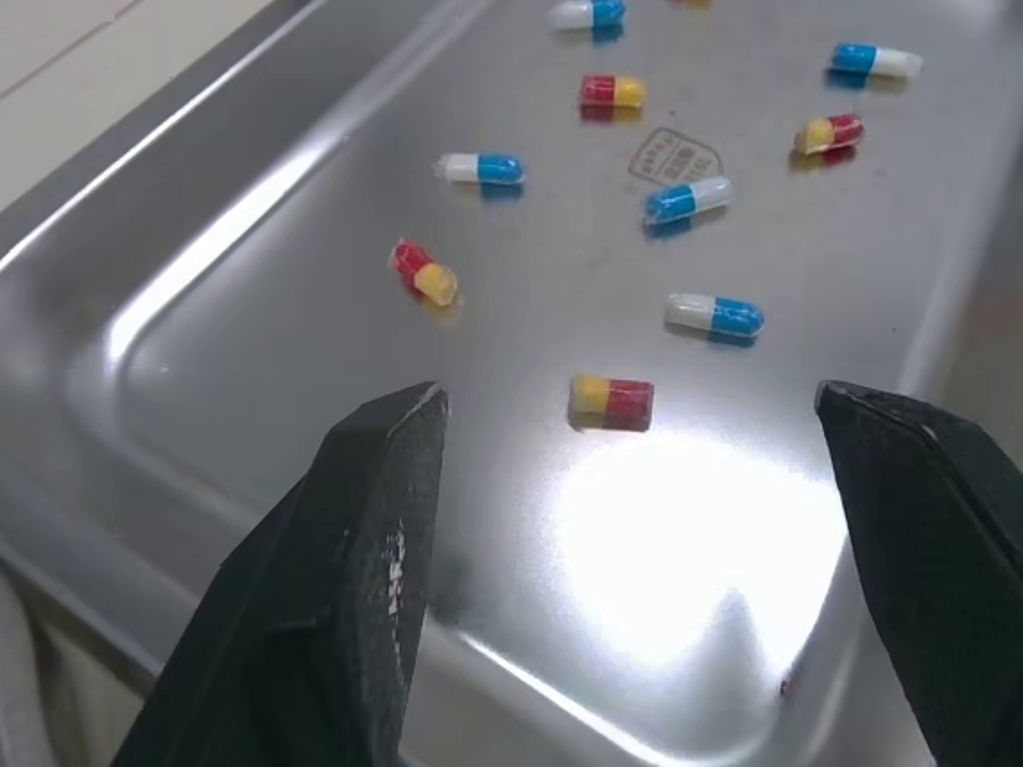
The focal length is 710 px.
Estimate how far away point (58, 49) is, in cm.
21.1
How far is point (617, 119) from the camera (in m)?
0.193
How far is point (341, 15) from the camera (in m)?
0.194
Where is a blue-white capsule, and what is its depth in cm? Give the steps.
Location: (719, 314)
Edge pixels: (668, 306), (761, 322)
Apparent size = √((761 − 668)² + (322 − 306)²) = 94 px
Actual size ≈ 2.0 cm
Depth = focal length × actual size / apparent size = 710 × 2.0 / 94 = 15.1 cm
